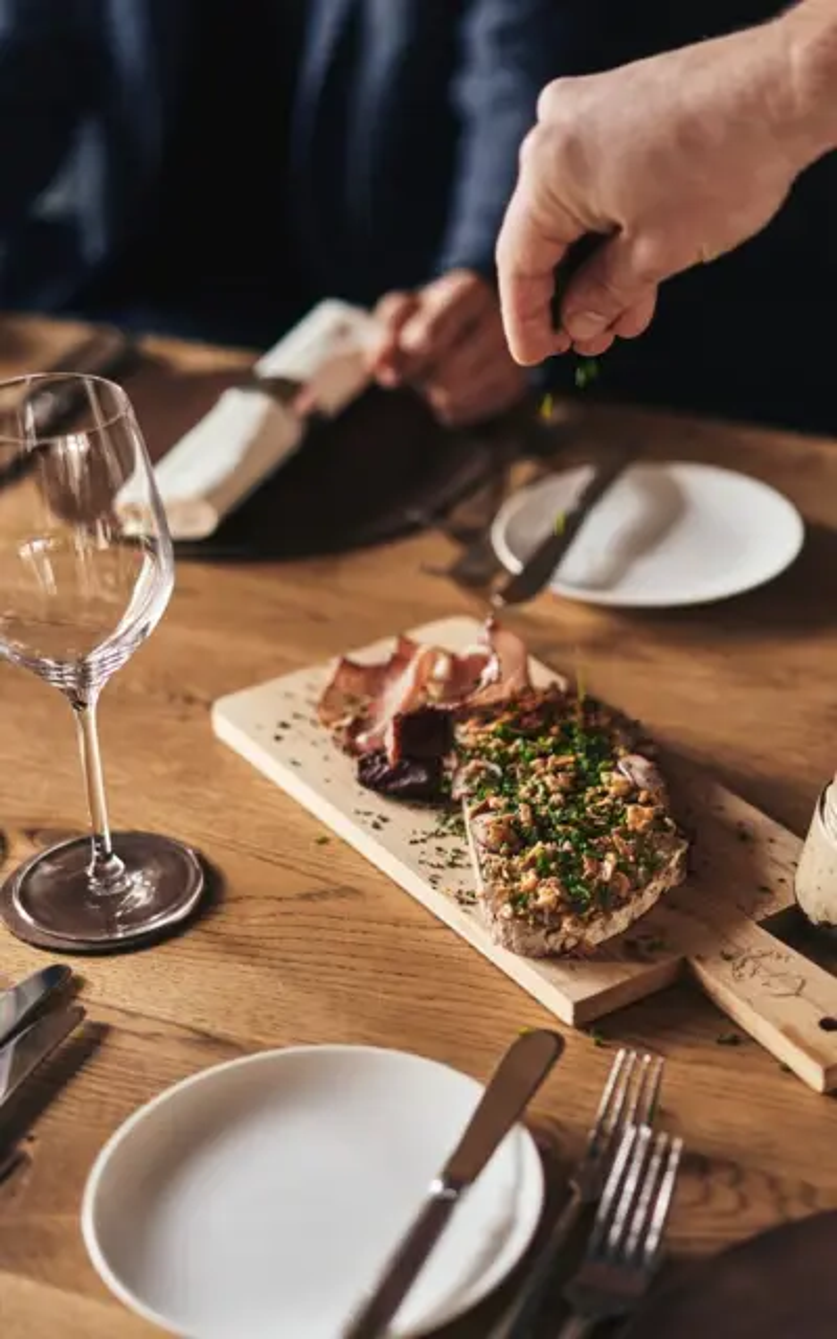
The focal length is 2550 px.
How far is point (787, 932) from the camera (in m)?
1.049
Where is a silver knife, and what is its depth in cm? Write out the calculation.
Pixel: (461, 1174)
Edges: (358, 1337), (547, 1032)
Size in the image = √((547 - 358)² + (1337 - 1032)²) = 359 px
Real size ≈ 12.9 cm
Distance from the camera = focal length × real size / size in the image = 2550 × 12.9 / 359 = 91.6 cm
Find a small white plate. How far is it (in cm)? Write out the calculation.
Pixel: (658, 534)
Edges: (492, 534), (802, 536)
Size in the image = √((802 - 492)² + (536 - 534)²) = 310 px
Real size ≈ 16.4 cm
Distance from the camera = focal length × real size / size in the image = 2550 × 16.4 / 310 = 134.9 cm
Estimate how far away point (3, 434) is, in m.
1.009
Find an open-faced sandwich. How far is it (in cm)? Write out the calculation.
Pixel: (517, 787)
Edges: (342, 662), (655, 900)
Size in the image = √((655 - 342)² + (900 - 662)²) = 393 px
Real size ≈ 16.7 cm
Distance from the camera = focal length × real size / size in the image = 2550 × 16.7 / 393 = 108.4 cm
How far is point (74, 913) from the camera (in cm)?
105.7
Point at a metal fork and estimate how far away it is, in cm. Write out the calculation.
Pixel: (589, 1176)
Edges: (509, 1337), (649, 1055)
Size in the image = √((649 - 509)² + (1337 - 1055)²) = 315 px
Real size ≈ 11.7 cm
Distance from the camera = focal length × real size / size in the image = 2550 × 11.7 / 315 = 94.7 cm
